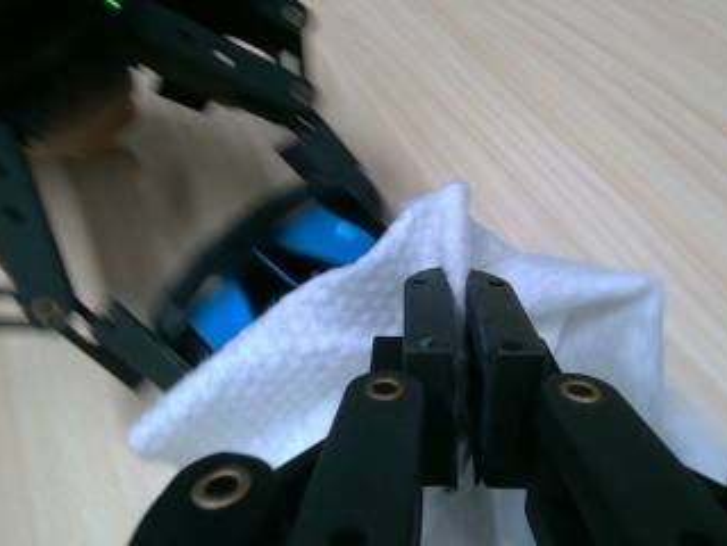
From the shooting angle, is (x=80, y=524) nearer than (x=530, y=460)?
No

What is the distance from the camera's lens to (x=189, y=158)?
21.0 cm

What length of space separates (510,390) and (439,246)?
3.9cm

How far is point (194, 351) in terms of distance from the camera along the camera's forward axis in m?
0.133

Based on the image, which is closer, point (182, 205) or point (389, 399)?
point (389, 399)

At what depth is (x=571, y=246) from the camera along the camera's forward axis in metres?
0.163

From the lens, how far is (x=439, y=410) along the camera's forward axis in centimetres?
7.1

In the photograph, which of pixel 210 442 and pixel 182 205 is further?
pixel 182 205

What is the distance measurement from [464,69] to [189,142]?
0.123m

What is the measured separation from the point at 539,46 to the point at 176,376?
203 mm

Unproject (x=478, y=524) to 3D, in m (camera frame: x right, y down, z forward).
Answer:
(0.019, 0.042, 0.082)

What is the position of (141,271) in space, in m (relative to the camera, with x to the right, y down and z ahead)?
(-0.078, 0.000, 0.183)

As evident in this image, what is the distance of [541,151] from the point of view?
187 millimetres

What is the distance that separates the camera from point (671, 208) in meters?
0.165

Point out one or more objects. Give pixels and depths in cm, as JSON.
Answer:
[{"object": "white wipe", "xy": [344, 342], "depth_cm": 9.8}]

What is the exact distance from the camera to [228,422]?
0.096 m

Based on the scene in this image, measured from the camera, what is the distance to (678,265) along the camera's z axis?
0.504ft

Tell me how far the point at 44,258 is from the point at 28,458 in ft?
0.233
